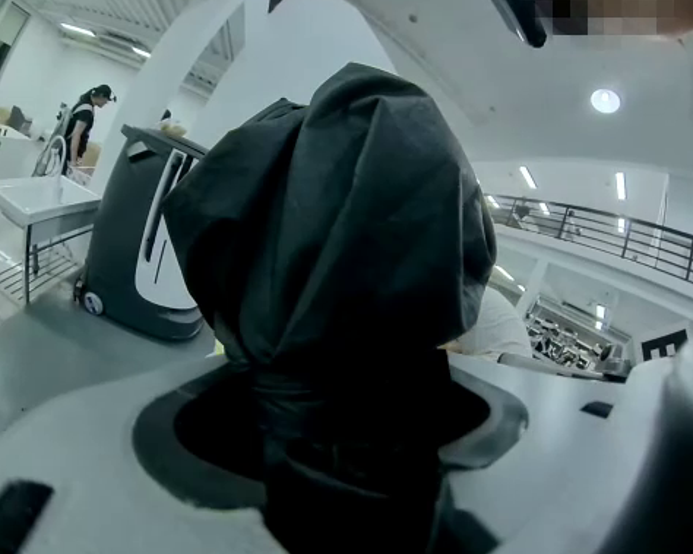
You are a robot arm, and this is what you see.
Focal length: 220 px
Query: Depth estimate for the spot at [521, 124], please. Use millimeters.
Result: Close to 3994 mm.
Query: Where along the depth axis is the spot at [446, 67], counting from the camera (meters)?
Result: It's 3.675 m away.
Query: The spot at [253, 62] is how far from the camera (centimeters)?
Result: About 153.0 cm from the camera.
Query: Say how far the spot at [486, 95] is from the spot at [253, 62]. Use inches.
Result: 216.3 in or so.
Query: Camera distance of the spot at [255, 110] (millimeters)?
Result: Somewhere near 1757 mm.
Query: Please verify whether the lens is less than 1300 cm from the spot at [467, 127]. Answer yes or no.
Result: Yes
